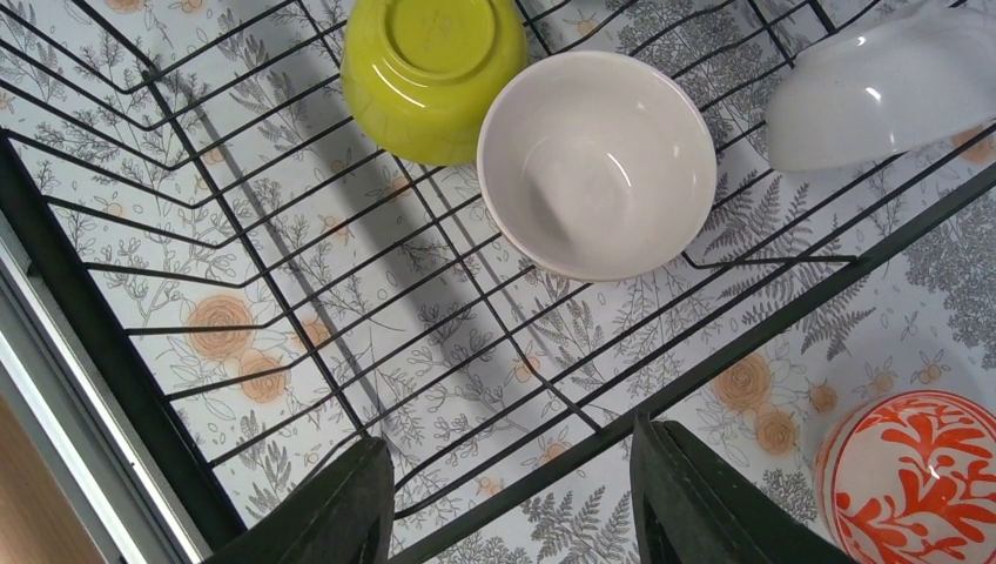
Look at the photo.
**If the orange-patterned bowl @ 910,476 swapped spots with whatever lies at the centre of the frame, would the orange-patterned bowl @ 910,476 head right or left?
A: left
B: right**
A

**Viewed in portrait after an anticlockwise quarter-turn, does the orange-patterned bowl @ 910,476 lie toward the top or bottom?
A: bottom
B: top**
B

